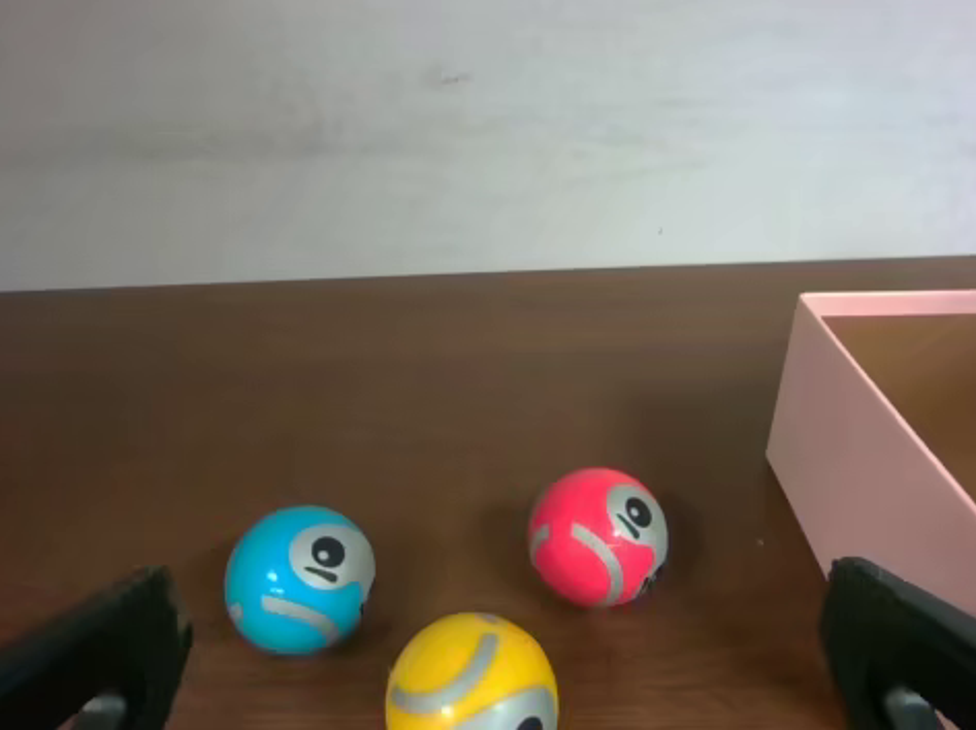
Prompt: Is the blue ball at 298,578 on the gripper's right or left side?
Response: Left for the blue ball at 298,578.

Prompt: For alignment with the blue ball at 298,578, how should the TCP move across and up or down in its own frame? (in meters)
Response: You'd move 0.078 m to the left and 0.111 m down.

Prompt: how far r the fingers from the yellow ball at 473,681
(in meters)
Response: Something like 0.131 m.

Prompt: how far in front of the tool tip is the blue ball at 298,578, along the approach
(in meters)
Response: Close to 0.117 m.

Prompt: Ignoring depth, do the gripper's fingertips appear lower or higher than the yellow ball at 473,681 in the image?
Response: The gripper's fingertips are higher in the image.

